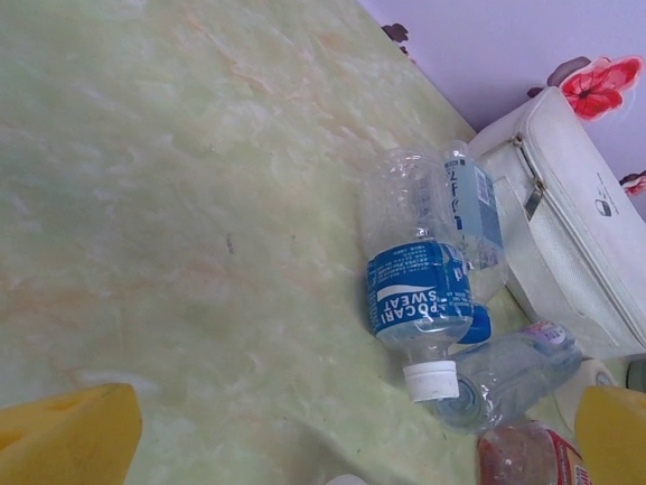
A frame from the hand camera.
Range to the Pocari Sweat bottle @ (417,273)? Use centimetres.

25.7 centimetres

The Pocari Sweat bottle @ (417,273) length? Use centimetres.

15.7 centimetres

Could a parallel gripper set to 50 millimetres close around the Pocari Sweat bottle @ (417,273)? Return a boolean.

false

